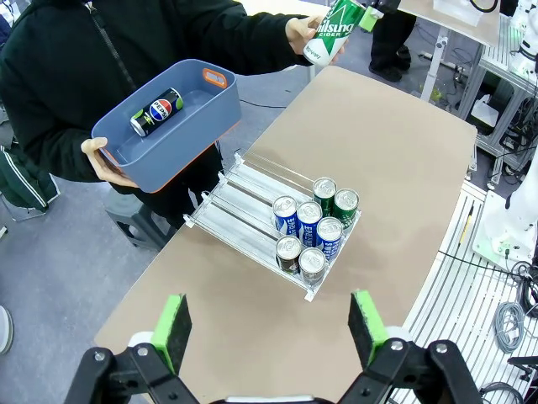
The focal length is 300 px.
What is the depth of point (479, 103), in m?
1.653
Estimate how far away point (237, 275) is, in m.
0.701
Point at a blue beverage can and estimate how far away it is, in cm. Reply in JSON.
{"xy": [284, 206], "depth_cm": 61.8}
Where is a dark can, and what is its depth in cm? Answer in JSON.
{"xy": [154, 114], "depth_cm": 58.2}
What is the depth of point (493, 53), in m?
1.251
